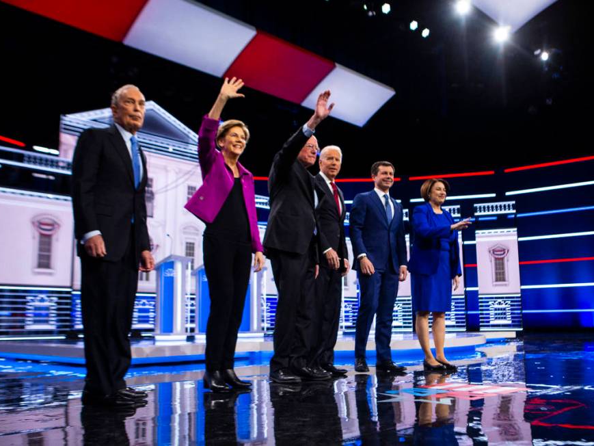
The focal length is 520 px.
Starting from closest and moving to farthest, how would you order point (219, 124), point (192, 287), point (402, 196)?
point (219, 124) < point (192, 287) < point (402, 196)

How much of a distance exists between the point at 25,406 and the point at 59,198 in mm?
6775

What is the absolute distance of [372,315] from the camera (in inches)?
129

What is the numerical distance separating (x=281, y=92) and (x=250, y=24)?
5.34 ft

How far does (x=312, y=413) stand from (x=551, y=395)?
110 centimetres

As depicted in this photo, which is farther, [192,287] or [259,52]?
[192,287]

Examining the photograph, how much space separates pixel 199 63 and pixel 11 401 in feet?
21.3

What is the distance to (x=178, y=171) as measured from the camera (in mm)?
9825

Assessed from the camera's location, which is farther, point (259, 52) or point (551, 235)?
point (551, 235)

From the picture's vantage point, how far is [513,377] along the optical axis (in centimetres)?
291

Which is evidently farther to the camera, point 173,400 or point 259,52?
point 259,52

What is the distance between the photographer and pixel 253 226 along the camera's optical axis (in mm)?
2514

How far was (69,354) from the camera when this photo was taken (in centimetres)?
458

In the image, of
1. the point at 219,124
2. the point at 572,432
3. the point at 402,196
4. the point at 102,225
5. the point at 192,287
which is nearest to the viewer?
the point at 572,432

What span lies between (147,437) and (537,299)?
34.7 ft

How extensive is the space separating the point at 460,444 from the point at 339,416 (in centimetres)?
51

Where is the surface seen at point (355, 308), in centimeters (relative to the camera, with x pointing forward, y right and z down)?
(1050, 119, 174)

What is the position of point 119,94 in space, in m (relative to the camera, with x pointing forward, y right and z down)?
(2.22, -0.76, -0.55)

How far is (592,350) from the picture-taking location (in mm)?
5115

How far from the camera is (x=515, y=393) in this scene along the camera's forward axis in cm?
226

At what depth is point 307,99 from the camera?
9086 mm

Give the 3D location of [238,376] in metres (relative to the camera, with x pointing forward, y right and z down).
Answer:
(3.29, -0.37, 0.98)

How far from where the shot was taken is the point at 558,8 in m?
7.82
